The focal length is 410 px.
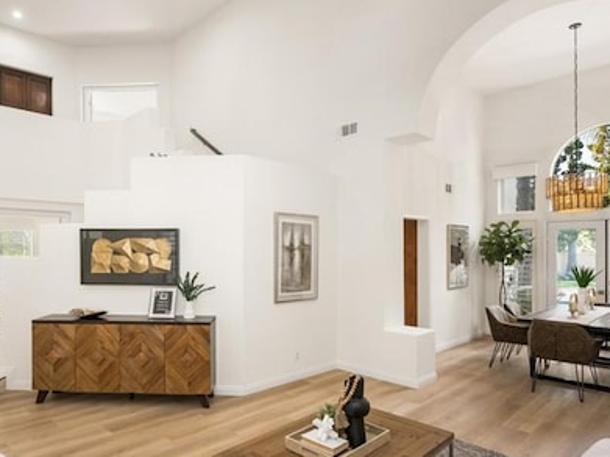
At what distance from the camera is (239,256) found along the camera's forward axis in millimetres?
4457

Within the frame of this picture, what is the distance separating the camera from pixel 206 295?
4.45 meters

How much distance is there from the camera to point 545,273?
8057 millimetres

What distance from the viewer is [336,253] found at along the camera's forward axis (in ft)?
18.5

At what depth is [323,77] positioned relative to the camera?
5887mm

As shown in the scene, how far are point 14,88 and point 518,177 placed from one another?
377 inches

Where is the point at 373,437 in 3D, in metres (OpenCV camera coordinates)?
(0.37, 1.19, 2.29)

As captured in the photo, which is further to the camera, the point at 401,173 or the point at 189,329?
the point at 401,173

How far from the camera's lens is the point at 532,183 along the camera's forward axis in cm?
833

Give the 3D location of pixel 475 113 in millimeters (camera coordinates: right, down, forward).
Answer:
(3040, -2089, 8482)

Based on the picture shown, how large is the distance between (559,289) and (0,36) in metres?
11.0

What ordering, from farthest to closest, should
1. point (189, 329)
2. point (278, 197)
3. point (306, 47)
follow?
point (306, 47) > point (278, 197) > point (189, 329)

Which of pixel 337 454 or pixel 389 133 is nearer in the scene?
pixel 337 454

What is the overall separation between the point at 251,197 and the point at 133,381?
7.72 ft

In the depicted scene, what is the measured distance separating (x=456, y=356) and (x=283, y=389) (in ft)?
10.5

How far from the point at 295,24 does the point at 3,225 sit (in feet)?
19.2

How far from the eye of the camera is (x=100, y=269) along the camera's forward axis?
14.0ft

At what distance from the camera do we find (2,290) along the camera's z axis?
4115 millimetres

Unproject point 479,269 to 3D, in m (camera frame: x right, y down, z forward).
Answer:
(3.21, 0.83, 8.39)

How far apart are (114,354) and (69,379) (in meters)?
0.54

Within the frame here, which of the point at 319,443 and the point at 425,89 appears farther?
the point at 425,89

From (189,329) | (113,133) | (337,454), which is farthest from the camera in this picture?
(113,133)

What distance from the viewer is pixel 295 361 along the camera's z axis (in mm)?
4966
